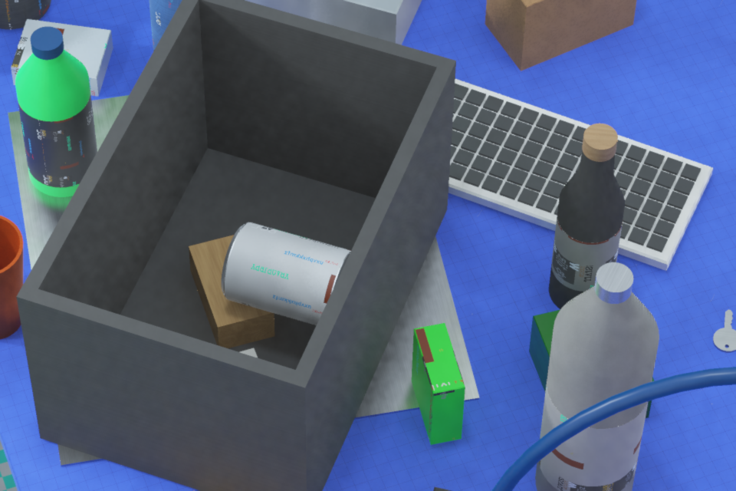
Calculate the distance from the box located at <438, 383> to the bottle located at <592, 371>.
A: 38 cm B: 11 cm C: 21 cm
C
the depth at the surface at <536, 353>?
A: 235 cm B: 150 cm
A
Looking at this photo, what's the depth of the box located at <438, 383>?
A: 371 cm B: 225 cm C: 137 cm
B
